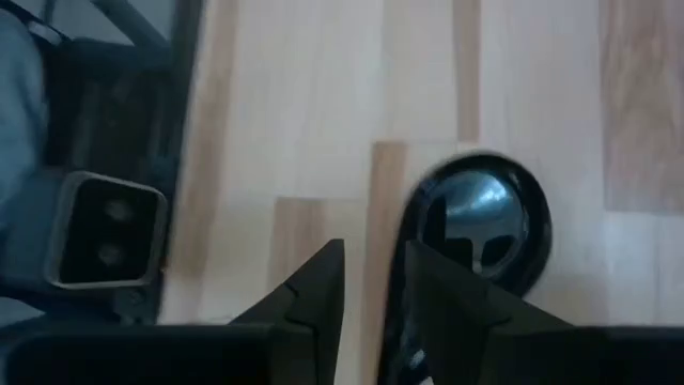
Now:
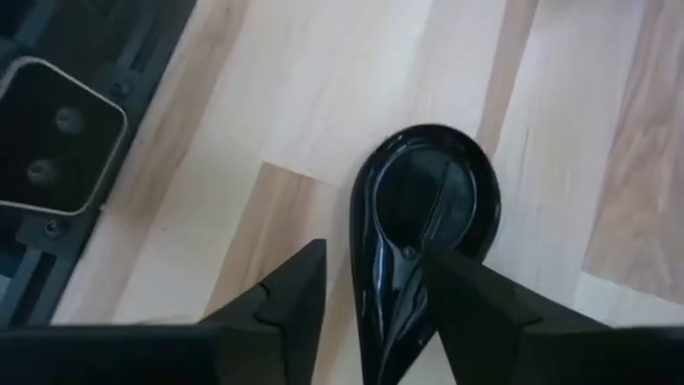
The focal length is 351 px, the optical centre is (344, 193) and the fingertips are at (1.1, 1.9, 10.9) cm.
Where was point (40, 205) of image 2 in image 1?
[114, 280]
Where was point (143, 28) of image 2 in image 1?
[159, 120]
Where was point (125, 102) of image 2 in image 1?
[160, 183]
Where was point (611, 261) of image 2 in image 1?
[636, 192]
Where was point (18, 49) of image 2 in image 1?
[66, 169]
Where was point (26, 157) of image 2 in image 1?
[93, 246]
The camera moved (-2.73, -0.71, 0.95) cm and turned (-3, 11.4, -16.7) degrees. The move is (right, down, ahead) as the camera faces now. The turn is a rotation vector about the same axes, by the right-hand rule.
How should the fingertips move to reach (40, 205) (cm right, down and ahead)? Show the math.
In image 1: (114, 280)
Lens distortion: small
Corrected for the turn = (114, 280) rotated by (3, -11.4, 16.7) degrees = (-16, 182)
Parallax in x = -16 − 40 = -56 px
Pixels from centre = -16 − 344 = -360 px
Depth = (focal length × move right − pixels from centre × move ahead) ÷ parallax = (351 × (-2.73) − (-360) × 0.95) ÷ (-56) = (-958.23 − (-342)) ÷ (-56) = -616.23 ÷ (-56) = 11.0 cm
Right of the camera ≈ -9.7 cm
Down from the camera ≈ 0.4 cm
Offset = (right, down, depth) − fingertips = (-9.7, 0.4, 11.0) − (1.1, 1.9, 10.9) = (-10.8, -1.5, 0.1) cm
Between the fingers? no
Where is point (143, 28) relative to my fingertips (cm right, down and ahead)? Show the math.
In image 1: (159, 120)
Lens distortion: small
Corrected for the turn = (159, 120) rotated by (3, -11.4, 16.7) degrees = (93, 20)
Parallax in x = 93 − 143 = -50 px
Pixels from centre = 93 − 344 = -251 px
Depth = (focal length × move right − pixels from centre × move ahead) ÷ parallax = (351 × (-2.73) − (-251) × 0.95) ÷ (-50) = (-958.23 − (-238.45)) ÷ (-50) = -719.78 ÷ (-50) = 14.4 cm
Right of the camera = (x − centre x) × depth ÷ focal length = (143 − 344) × 14.4 ÷ 351 = -8.2 cm
Down from the camera = (y − centre y) × depth ÷ focal length = (28 − 193) × 14.4 ÷ 351 = -6.8 cm
Offset = (right, down, depth) − fingertips = (-8.2, -6.8, 14.4) − (1.1, 1.9, 10.9) = (-9.3, -8.7, 3.5) cm
Between the fingers? no
